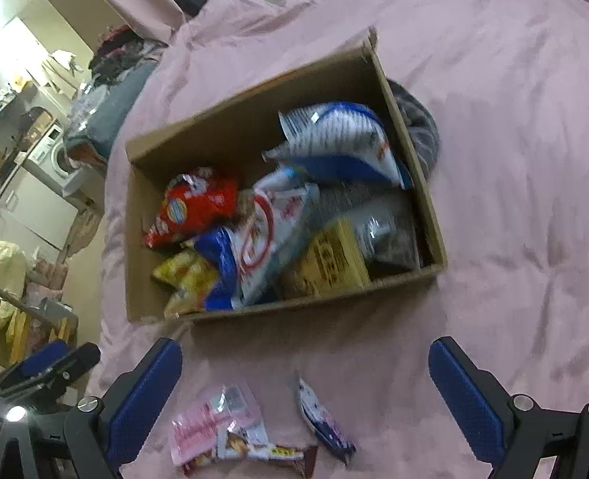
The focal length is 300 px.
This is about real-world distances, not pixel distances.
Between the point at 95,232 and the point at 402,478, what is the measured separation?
2340mm

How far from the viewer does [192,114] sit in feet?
1.938

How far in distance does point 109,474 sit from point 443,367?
10.5 cm

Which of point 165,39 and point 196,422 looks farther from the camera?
point 165,39

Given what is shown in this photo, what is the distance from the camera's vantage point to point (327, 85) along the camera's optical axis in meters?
0.243

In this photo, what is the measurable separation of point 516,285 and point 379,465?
0.590 feet

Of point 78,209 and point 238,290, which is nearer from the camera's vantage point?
point 238,290

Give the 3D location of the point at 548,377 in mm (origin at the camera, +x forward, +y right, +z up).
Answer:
(140, 181, -96)

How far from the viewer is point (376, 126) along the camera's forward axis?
0.199 m

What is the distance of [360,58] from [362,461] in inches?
12.57

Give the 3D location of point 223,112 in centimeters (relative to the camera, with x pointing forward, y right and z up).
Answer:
(26.1, -6.7, 11.9)

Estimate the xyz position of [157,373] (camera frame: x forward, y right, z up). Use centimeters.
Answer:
(8.6, -4.7, -4.4)

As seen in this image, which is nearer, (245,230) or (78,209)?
(245,230)

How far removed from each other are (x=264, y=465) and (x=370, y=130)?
0.916 feet

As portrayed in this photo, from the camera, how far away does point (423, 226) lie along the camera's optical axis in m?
0.220

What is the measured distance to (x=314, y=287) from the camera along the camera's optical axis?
26.4 centimetres

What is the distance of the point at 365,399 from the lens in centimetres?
20.8

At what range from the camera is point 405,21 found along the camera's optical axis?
1.635ft

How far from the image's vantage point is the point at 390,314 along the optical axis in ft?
0.782

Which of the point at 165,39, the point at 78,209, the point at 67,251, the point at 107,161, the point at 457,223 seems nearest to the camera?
the point at 457,223

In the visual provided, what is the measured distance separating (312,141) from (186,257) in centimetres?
17.6

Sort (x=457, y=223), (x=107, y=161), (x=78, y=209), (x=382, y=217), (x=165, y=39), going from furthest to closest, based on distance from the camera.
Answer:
(x=78, y=209) → (x=165, y=39) → (x=107, y=161) → (x=457, y=223) → (x=382, y=217)

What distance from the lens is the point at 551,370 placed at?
0.462 feet
